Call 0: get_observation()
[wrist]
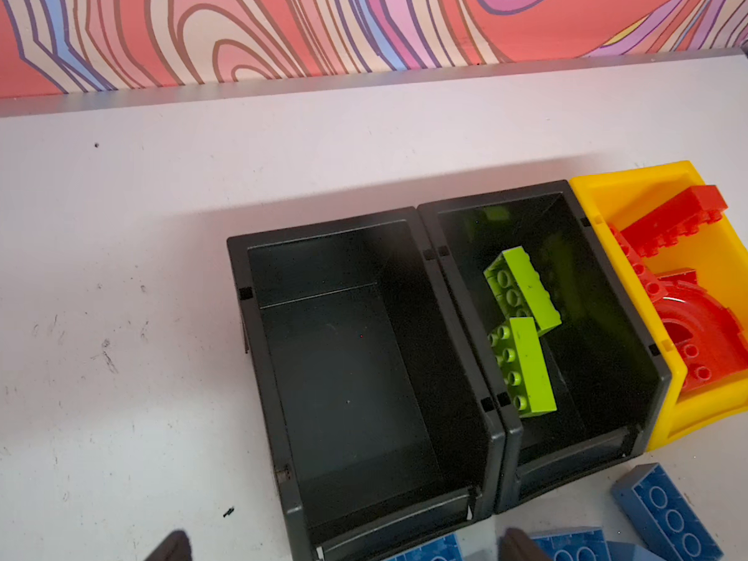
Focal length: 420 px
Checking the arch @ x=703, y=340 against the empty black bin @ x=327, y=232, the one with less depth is the empty black bin.
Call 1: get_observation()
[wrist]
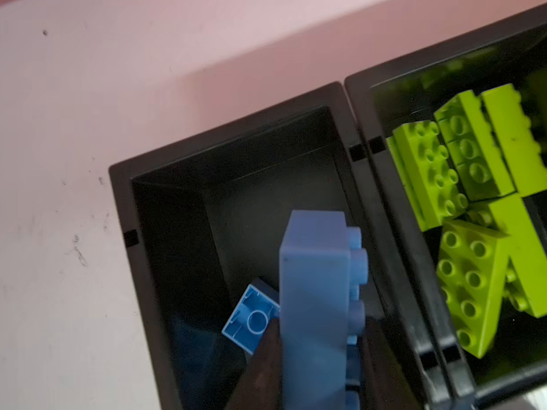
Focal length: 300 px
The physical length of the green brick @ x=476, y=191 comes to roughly 6.4 cm.
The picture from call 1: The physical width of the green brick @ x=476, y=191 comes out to 2.9 cm.
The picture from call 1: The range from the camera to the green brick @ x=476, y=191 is 19.5 cm.
